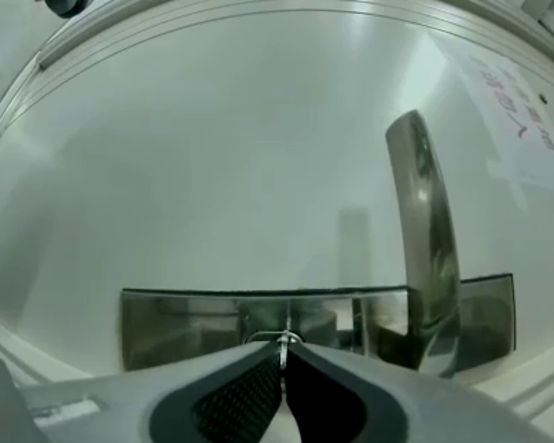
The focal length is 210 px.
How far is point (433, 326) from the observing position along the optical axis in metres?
0.067

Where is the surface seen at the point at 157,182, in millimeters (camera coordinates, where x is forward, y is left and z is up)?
(175, 109, 37)

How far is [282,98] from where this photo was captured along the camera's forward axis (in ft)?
0.637

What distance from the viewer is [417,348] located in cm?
6.9

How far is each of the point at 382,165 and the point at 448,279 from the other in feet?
0.382

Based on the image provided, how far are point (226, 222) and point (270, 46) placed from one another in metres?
0.248

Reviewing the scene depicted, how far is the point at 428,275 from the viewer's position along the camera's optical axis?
0.075m

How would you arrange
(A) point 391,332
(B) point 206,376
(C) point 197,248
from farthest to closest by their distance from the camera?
(C) point 197,248
(A) point 391,332
(B) point 206,376

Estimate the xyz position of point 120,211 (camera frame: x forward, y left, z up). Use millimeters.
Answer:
(170, 147, 11)

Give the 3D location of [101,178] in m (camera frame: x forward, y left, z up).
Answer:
(0.188, 0.192, 0.050)

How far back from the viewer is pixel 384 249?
0.450ft

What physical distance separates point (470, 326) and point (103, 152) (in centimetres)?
39.5

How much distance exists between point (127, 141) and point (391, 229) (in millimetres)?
279

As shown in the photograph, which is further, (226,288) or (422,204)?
(226,288)

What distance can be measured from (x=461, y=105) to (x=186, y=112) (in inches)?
12.41

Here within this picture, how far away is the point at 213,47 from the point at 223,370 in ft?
1.194

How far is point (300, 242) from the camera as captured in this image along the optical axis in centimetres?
14.5

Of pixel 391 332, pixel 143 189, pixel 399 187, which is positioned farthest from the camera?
pixel 143 189

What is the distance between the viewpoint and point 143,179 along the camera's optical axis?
0.586 ft

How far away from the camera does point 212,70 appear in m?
0.225

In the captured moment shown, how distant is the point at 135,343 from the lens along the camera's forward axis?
0.126 metres

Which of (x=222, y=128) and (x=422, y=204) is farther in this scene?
(x=222, y=128)
